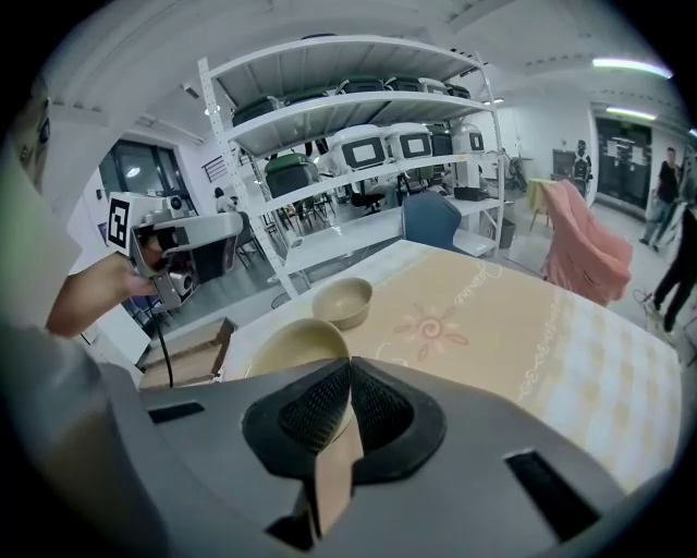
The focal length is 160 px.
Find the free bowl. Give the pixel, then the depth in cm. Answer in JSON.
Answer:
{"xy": [342, 301], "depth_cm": 34.1}

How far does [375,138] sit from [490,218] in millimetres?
1436

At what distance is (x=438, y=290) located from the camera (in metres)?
0.307

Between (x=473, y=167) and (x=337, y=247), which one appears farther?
(x=473, y=167)

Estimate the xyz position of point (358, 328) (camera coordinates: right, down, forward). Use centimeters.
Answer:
(1.3, 9.3, 28.7)

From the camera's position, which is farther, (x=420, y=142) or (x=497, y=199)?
(x=497, y=199)

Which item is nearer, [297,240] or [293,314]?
[293,314]

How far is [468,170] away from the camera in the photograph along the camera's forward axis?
54.02 inches

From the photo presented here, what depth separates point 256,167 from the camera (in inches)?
40.59

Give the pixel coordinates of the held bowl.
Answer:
(293, 347)

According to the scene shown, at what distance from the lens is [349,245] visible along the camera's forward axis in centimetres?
100.8

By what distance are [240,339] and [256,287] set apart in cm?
160.3

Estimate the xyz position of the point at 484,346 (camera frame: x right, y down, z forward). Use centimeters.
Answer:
(18.8, 9.8, 18.6)

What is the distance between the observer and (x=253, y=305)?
5.273 feet

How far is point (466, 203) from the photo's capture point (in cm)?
121.9

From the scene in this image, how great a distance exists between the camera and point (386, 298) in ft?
1.100

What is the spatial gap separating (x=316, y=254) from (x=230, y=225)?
879 mm

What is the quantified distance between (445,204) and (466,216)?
3.576 feet

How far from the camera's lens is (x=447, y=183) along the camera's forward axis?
176.3cm
